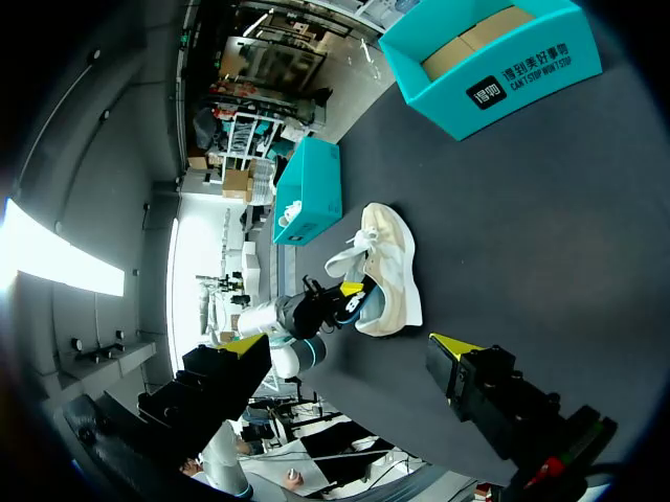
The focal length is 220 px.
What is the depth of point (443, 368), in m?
0.084
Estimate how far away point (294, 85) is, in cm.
367.2
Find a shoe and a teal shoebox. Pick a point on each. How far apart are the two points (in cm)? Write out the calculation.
Shoe: at (380, 258), depth ~ 39.6 cm
Teal shoebox: at (310, 182), depth ~ 64.4 cm
Offset across the image ~ 29.4 cm
Depth offset = 64.4 - 39.6 = 24.8 cm
Straight-line distance = sqrt(offset across the image**2 + depth offset**2) = sqrt(29.4**2 + 24.8**2) = 38.5 cm
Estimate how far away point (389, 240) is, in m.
0.419
